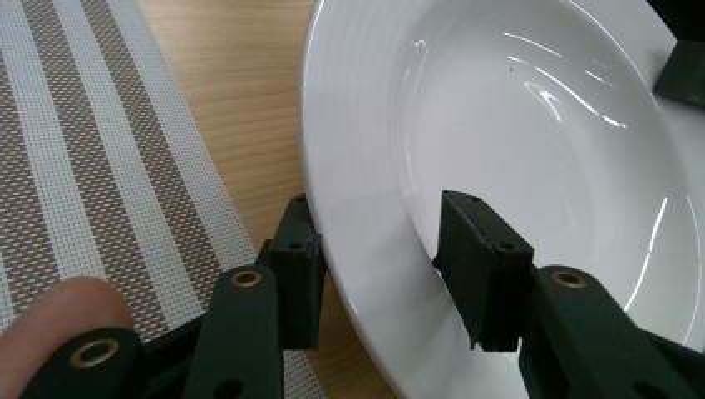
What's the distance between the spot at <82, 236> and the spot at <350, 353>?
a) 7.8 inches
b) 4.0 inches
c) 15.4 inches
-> b) 4.0 inches
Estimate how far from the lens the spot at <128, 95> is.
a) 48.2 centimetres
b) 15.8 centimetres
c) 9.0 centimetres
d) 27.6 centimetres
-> b) 15.8 centimetres
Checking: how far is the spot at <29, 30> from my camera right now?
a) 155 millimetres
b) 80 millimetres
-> a) 155 millimetres
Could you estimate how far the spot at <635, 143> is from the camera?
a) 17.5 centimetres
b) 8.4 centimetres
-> a) 17.5 centimetres
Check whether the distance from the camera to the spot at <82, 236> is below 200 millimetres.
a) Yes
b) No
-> a) Yes
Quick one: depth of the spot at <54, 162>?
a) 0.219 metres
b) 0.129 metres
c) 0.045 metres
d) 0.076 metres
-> b) 0.129 metres
